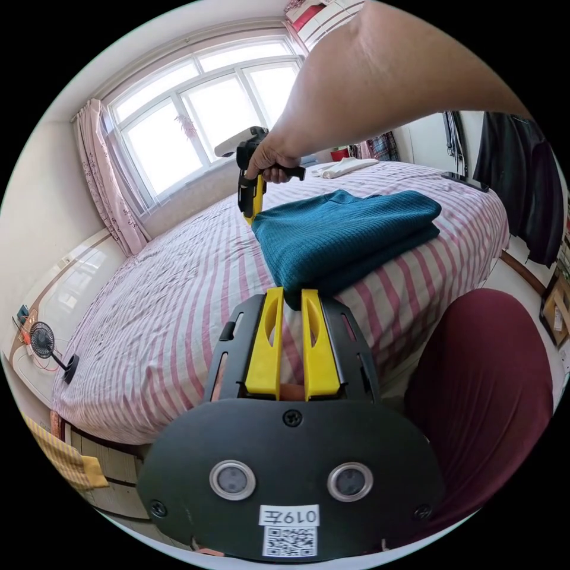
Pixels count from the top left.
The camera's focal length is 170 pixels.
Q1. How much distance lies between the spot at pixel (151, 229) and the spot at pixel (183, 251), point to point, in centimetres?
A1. 247.5 centimetres

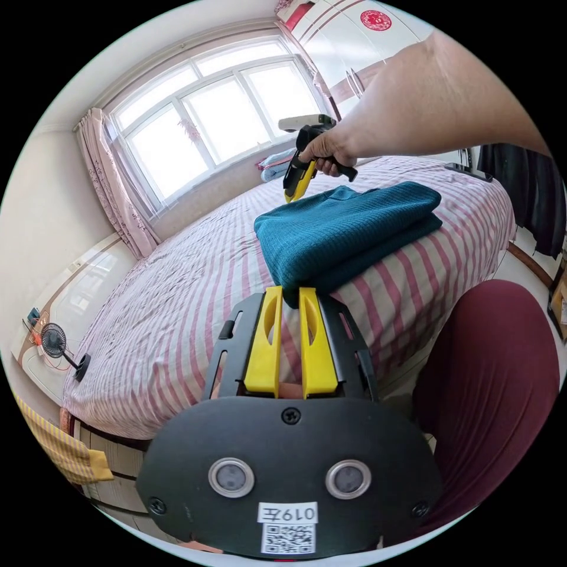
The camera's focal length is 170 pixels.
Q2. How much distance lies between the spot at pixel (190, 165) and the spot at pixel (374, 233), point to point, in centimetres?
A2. 365.9 centimetres

